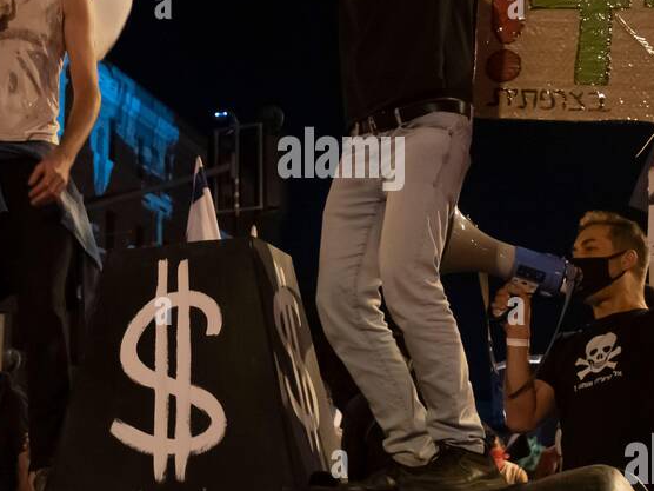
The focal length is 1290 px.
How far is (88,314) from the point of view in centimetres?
392

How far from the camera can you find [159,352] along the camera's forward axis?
11.8 feet

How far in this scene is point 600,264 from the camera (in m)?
5.24

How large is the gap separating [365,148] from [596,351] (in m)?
1.60

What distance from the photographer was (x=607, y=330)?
508 centimetres

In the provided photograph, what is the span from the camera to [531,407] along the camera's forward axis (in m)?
5.28

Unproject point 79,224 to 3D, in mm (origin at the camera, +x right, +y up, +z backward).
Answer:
(-791, 68, -4126)

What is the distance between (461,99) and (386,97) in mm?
234

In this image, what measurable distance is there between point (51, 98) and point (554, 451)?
5458 millimetres

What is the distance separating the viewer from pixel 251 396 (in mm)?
3463

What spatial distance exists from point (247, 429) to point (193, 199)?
6276mm

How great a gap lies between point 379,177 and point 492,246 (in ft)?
5.06

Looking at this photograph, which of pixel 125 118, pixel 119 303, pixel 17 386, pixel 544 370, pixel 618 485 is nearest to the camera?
pixel 618 485

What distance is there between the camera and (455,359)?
3.76 m

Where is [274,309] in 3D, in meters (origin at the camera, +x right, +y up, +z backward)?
(-0.14, -0.18, -3.57)

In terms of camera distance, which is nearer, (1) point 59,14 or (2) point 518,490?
(2) point 518,490

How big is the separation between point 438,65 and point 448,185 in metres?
0.36

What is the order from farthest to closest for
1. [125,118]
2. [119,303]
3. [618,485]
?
[125,118], [119,303], [618,485]

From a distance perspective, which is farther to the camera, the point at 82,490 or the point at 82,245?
the point at 82,245

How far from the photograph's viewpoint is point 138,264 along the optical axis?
3.68m

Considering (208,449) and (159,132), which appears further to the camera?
(159,132)

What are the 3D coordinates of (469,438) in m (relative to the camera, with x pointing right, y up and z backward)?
(0.40, -0.54, -3.61)

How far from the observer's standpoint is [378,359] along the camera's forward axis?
3862 millimetres
